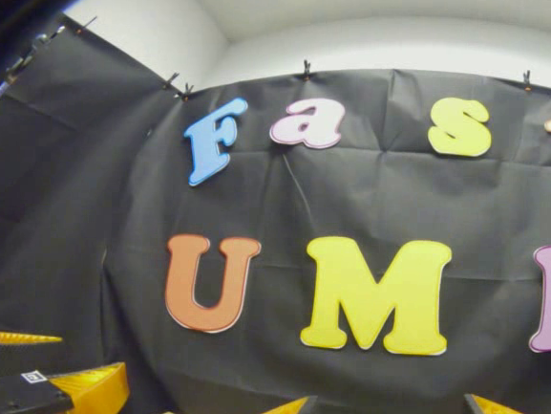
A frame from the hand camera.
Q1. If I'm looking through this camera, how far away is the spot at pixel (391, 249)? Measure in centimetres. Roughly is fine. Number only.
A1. 70

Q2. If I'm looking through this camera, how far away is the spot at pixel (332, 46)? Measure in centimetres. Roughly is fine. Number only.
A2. 129

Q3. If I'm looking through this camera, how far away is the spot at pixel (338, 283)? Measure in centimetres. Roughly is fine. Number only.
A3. 71

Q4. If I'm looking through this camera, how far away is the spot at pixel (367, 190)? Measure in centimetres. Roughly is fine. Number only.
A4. 80

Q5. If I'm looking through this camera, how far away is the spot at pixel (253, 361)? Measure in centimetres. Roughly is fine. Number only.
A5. 70

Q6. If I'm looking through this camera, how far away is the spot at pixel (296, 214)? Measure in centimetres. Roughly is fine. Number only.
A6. 83

